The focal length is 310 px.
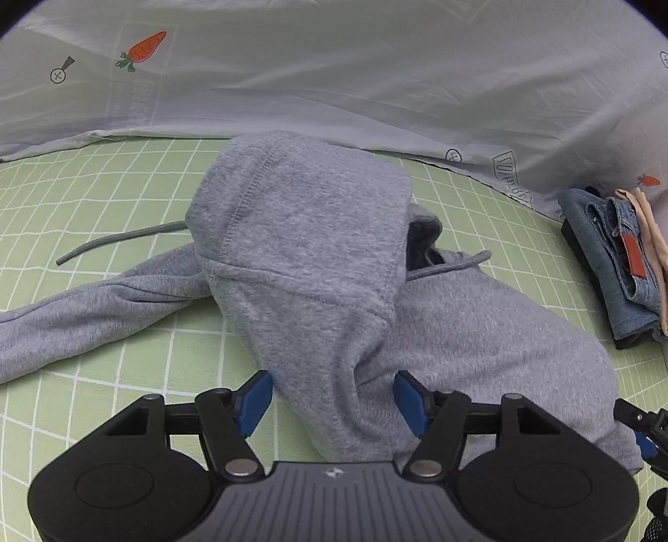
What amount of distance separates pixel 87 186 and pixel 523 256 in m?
0.547

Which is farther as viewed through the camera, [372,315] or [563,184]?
[563,184]

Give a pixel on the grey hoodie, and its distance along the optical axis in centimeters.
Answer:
[317,267], 12.9 centimeters

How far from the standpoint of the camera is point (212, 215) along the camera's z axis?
138mm

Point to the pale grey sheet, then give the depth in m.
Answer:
(376, 75), 0.319 m

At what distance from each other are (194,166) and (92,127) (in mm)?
214

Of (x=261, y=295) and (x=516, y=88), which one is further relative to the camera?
(x=516, y=88)

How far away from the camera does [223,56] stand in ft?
0.892

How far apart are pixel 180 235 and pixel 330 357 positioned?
20.4 cm

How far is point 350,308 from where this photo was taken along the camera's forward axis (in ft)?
0.402

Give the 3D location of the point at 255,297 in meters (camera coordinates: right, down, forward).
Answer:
(-0.035, -0.004, 0.138)

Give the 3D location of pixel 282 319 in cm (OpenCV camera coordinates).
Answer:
(-2.2, 0.6, 13.4)

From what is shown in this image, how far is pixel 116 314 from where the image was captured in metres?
0.175

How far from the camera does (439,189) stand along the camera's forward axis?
37.7cm

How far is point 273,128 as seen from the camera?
0.354m

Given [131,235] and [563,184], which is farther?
[563,184]

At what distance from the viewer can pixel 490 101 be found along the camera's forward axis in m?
0.320

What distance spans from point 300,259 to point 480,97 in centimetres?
38.9

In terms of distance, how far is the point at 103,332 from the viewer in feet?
0.575
